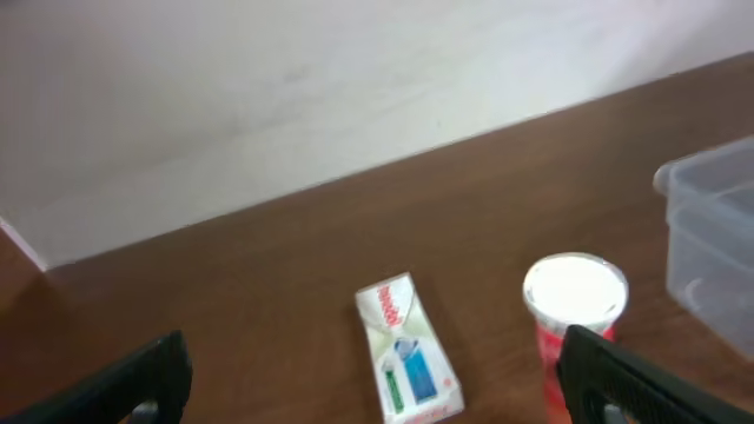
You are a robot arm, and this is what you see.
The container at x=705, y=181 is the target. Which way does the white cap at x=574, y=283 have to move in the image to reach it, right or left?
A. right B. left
A. right
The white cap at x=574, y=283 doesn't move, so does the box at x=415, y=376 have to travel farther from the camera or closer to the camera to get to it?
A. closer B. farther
A. closer
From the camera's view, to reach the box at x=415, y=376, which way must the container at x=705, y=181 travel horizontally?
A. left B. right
A. left
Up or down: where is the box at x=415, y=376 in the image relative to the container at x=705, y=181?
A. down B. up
A. down
